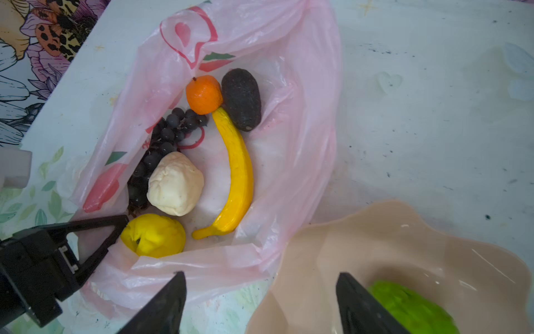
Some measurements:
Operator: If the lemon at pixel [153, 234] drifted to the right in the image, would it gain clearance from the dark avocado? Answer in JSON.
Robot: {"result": "no"}
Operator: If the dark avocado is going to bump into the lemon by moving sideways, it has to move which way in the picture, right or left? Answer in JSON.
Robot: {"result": "left"}
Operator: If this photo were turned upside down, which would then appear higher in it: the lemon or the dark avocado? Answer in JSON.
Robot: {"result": "the lemon"}
